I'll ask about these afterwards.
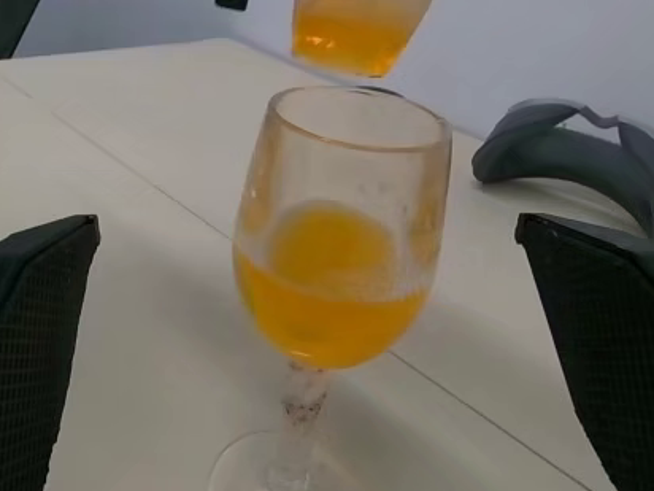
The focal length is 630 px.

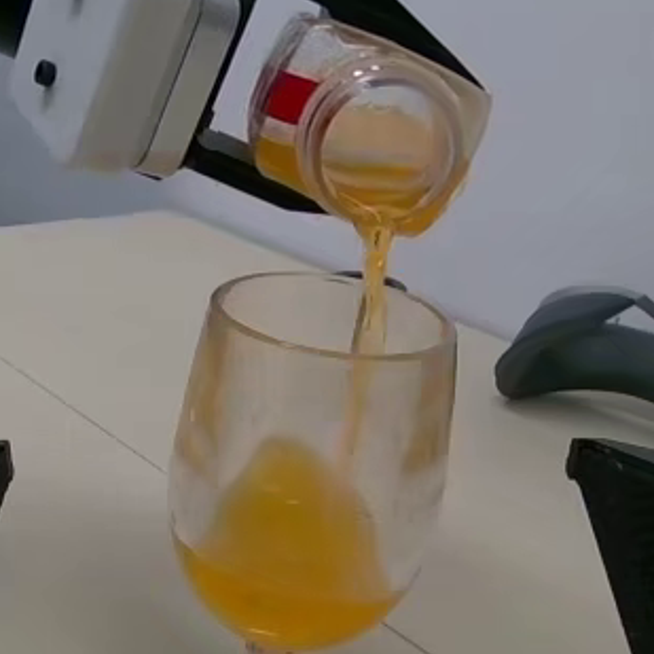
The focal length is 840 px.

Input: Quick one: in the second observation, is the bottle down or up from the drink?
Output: Up.
